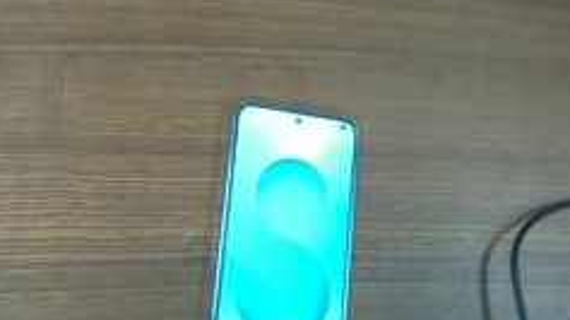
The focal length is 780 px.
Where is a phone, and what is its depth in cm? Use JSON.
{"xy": [287, 215], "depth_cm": 40.8}
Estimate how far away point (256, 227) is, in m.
0.402
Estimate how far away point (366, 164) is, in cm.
43.5
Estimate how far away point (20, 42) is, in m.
0.395
